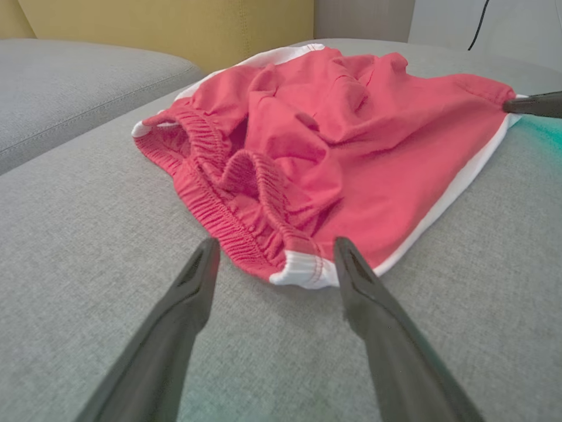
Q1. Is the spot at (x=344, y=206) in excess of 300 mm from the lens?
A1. no

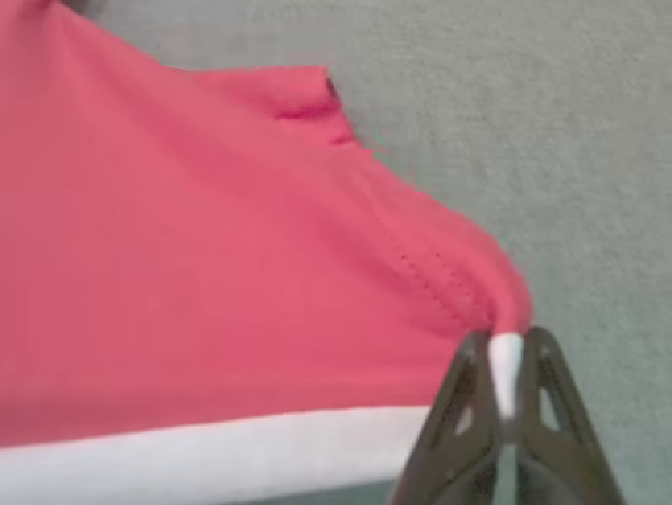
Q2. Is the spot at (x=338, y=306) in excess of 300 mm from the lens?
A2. no

